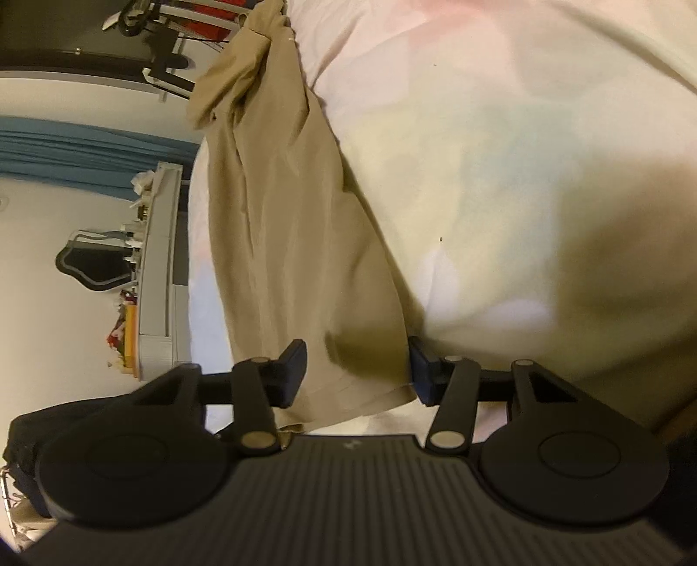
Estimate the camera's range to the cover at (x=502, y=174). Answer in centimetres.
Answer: 12.3 cm
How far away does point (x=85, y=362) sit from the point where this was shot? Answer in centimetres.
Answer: 109.5 cm
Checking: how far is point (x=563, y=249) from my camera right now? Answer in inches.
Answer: 3.9 in
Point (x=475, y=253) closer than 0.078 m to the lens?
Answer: no
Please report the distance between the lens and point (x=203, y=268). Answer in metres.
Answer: 0.518 m
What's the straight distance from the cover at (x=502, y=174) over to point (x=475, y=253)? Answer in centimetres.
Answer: 3.6 cm
